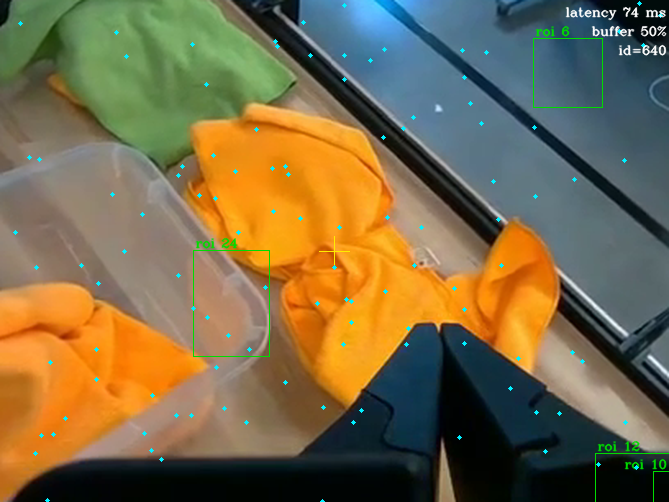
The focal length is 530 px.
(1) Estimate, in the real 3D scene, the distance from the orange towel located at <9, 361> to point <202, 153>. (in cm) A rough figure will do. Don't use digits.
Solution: Twenty-six centimetres
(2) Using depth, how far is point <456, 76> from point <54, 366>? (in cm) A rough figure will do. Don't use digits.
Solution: Two hundred eight centimetres
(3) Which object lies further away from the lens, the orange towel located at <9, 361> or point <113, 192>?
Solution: Point <113, 192>
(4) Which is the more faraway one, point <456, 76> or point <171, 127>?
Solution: Point <456, 76>
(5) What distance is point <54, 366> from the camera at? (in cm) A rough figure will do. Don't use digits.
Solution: Thirty-six centimetres
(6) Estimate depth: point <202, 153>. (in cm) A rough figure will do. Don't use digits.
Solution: Fifty-three centimetres
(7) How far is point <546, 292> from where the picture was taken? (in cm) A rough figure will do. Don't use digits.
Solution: Forty-nine centimetres
